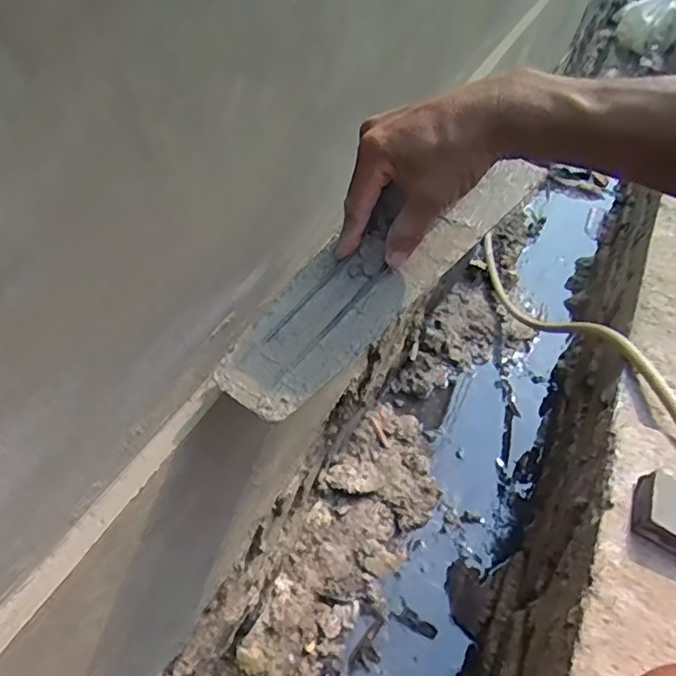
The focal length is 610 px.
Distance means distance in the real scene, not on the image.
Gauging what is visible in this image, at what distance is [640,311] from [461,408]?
39.7 centimetres

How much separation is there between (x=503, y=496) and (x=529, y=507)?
88 millimetres

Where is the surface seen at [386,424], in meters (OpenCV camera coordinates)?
(0.093, 0.166, 1.171)

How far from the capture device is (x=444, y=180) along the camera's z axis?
38.5cm

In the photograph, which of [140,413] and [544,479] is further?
[544,479]

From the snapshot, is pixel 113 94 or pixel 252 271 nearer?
pixel 113 94

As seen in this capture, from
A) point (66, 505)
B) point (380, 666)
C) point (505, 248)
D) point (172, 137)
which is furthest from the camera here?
point (505, 248)

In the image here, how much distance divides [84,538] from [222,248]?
190 millimetres

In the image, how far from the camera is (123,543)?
0.38 meters

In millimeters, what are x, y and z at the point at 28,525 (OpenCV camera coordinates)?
(-160, 96, 315)

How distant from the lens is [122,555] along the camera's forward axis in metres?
0.38

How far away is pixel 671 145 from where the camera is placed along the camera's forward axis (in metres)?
0.33

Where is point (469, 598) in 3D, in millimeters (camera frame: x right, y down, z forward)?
(206, 407, 959)

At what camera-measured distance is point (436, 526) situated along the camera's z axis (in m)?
1.04

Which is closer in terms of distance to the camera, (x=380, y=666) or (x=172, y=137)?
(x=172, y=137)

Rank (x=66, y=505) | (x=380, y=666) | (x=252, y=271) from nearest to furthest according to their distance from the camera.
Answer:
1. (x=66, y=505)
2. (x=252, y=271)
3. (x=380, y=666)

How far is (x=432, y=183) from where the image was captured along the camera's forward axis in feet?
1.26

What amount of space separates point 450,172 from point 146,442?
257 millimetres

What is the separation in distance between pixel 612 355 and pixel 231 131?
77.6 centimetres

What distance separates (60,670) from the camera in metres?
0.37

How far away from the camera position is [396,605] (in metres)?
0.95

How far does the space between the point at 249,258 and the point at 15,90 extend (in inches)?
8.32

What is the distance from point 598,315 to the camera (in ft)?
3.99
